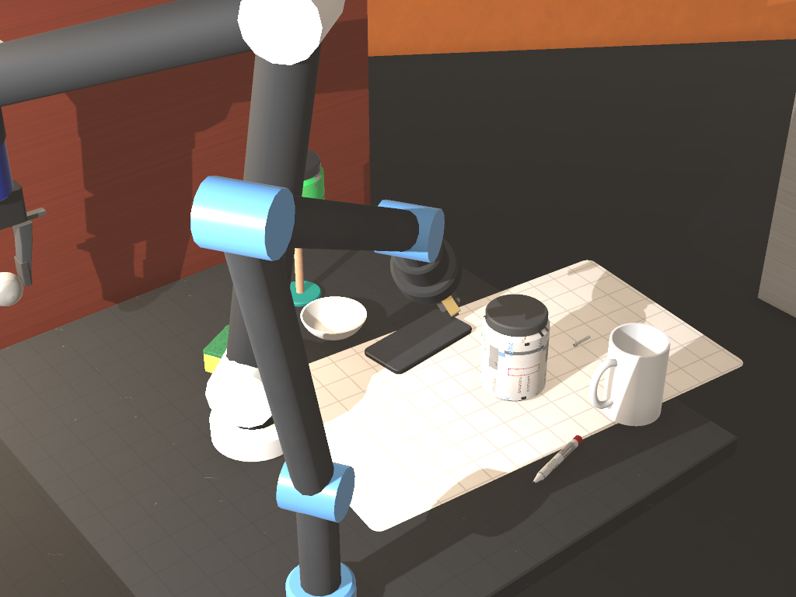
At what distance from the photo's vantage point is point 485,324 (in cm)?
162.6

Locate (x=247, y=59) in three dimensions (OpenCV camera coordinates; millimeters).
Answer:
(-217, -345, 1813)

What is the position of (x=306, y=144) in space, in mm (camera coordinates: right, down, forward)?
(-98, -165, 1350)

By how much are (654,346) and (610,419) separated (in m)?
0.110

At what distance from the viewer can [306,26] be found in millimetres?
1230

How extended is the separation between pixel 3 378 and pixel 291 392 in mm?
733

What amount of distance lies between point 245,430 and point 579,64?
123.70 inches

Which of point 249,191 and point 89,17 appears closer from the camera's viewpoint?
point 249,191

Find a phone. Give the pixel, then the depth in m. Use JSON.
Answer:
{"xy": [417, 341], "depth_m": 1.757}

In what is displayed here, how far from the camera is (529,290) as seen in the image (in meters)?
1.882

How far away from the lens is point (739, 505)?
8.316ft

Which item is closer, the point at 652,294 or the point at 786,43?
the point at 652,294

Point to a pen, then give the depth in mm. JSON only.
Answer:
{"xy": [557, 459], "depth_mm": 1544}

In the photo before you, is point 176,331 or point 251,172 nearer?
point 251,172

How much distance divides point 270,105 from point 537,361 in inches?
20.89

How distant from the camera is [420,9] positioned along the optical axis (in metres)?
4.412

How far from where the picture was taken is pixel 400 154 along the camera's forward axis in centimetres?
384.3

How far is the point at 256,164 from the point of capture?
4.421ft

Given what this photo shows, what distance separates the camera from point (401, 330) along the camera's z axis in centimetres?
177.9
